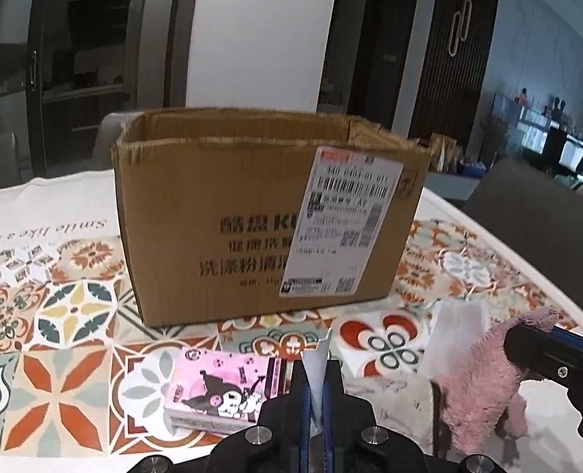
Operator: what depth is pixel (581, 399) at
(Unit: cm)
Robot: About 7.0 centimetres from the camera.
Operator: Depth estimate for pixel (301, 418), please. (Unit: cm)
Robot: 8.6 centimetres or so.
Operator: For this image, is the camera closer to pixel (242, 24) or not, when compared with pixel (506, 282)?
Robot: no
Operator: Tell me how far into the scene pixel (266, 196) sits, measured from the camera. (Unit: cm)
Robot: Maybe 22.8 centimetres.
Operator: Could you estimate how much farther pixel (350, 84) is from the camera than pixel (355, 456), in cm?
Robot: Pixel (350, 84) sits 336.6 centimetres further back.
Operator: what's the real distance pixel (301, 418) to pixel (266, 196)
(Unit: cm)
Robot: Roughly 16.4 centimetres in a straight line.
